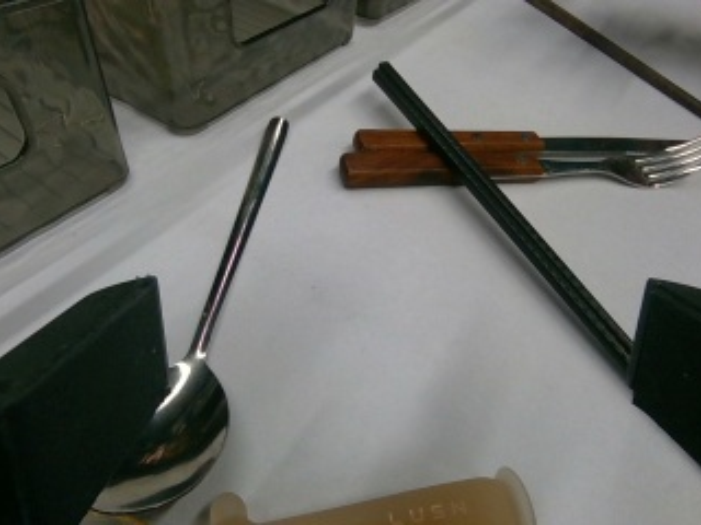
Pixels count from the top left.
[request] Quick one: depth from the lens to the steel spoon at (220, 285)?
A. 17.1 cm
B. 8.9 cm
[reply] A.
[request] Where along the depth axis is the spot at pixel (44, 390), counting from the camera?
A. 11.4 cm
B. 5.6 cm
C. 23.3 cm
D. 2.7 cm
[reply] B.
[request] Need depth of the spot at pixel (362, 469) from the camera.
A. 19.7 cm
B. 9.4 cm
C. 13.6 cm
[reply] C.
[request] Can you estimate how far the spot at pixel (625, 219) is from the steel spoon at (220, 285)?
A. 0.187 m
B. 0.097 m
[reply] A.
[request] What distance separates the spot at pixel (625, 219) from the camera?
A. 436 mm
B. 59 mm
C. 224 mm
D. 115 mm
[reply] C.
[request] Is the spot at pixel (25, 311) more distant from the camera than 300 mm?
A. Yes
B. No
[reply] B.
